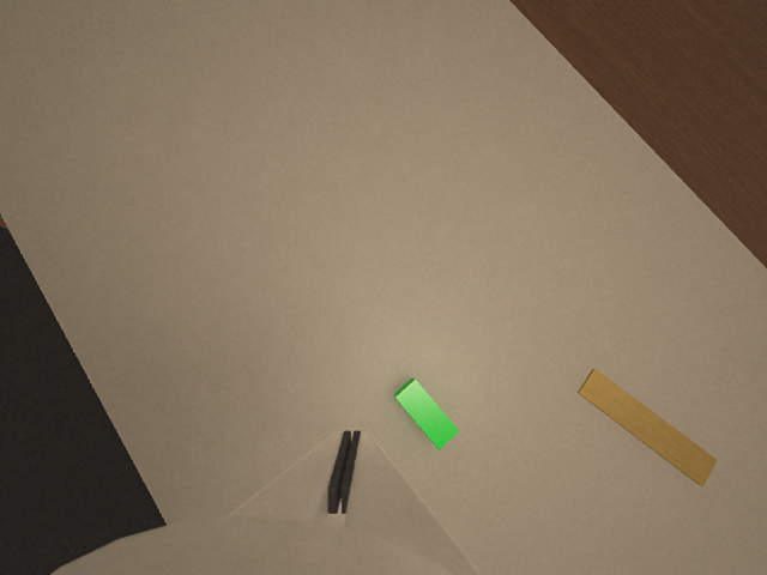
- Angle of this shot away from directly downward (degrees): 12
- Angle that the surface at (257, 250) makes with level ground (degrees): 0
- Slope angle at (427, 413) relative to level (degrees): 0
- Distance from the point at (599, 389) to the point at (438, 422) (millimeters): 181
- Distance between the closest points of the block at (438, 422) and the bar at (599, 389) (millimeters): 138
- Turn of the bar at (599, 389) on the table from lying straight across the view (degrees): 38
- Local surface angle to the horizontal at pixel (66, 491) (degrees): 90
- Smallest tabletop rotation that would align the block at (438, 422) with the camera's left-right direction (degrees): 49
